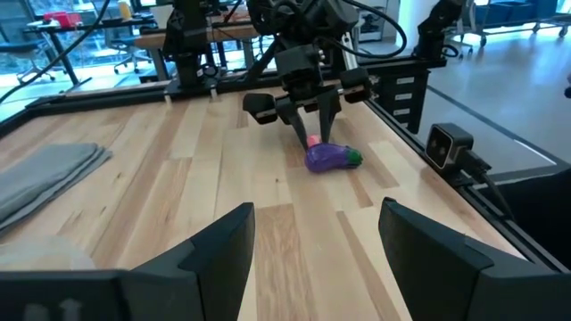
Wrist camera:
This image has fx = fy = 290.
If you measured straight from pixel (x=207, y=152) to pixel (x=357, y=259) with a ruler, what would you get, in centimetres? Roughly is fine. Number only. 29
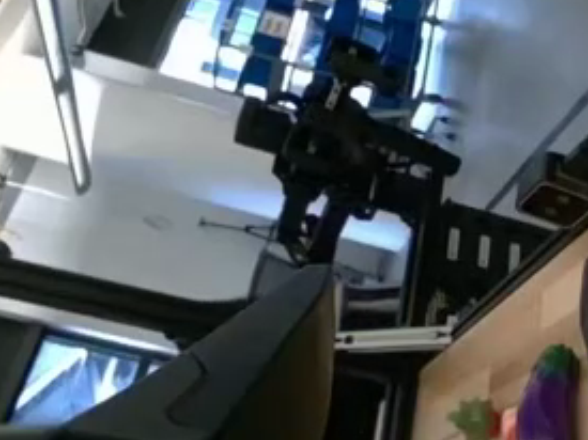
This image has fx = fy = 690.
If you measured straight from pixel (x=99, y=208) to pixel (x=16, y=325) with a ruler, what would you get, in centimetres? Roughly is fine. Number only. 79
